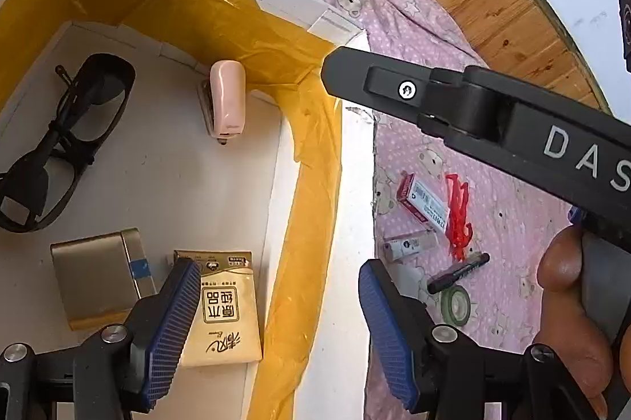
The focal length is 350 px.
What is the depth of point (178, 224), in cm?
23.7
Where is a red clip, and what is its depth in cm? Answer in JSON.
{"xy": [457, 234], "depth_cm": 37.2}
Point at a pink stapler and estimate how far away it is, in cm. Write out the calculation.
Pixel: (222, 95)
Edge pixels: (222, 60), (222, 144)
Apparent size = 144 - 60 = 84 px
Real size ≈ 6.6 cm
Distance = focal length * real size / apparent size = 350 * 6.6 / 84 = 27.5 cm
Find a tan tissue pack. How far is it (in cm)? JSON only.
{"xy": [226, 327], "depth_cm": 20.0}
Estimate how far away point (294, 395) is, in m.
0.16
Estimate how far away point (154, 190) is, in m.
0.24
